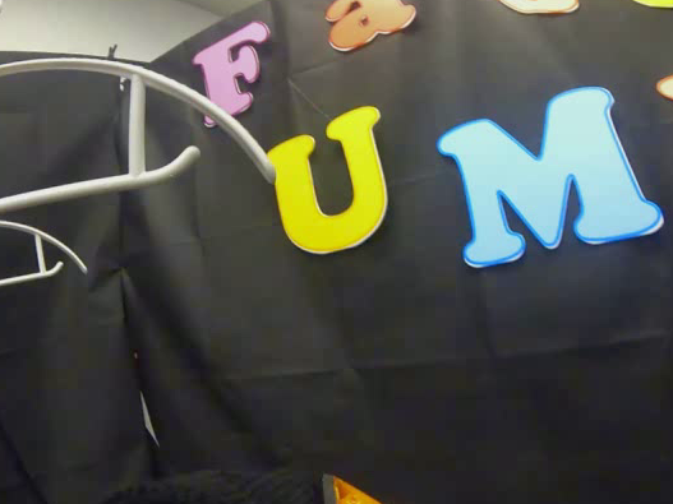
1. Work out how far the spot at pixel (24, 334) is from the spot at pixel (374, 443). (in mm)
Approx. 1002 millimeters.
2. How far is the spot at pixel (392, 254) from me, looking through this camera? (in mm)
Approx. 773 millimeters.
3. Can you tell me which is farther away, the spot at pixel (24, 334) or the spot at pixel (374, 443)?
The spot at pixel (24, 334).
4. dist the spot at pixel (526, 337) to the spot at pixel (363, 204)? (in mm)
Approx. 418 millimeters.
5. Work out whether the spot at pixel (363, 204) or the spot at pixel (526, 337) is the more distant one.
The spot at pixel (363, 204).
